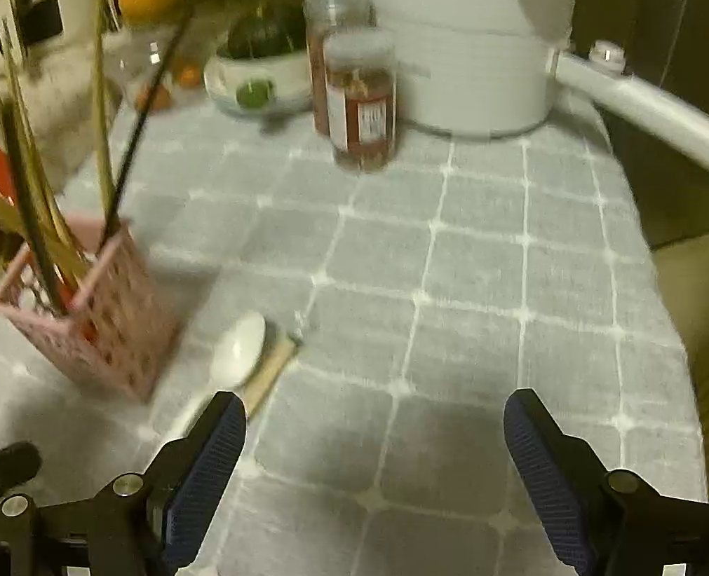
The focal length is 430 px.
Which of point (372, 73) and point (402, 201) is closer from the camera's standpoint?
point (372, 73)

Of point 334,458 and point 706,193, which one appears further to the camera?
point 706,193

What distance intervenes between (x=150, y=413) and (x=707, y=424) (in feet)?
2.089

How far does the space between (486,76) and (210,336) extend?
0.307 m

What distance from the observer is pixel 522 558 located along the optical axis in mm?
180

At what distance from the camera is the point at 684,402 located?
0.219 metres

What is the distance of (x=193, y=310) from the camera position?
0.293 m

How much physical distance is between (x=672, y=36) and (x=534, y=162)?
9.63 inches

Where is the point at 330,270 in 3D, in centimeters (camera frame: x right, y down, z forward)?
(-1.7, -1.3, 30.9)

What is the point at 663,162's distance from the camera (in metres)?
0.524

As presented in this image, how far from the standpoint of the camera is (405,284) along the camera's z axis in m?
0.298

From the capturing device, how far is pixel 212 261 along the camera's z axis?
320 mm

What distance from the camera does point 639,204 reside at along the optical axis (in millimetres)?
586

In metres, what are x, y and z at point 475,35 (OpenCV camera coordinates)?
(0.097, -0.207, 0.300)

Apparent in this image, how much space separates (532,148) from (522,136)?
0.84 inches

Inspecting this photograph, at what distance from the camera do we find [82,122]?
1.745 feet

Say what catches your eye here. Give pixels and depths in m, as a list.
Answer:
- green fruit [254, 96]: 0.365 m
- white spoon [234, 353]: 0.254 m
- long handle [666, 118]: 0.267 m
- holder [94, 318]: 0.193 m
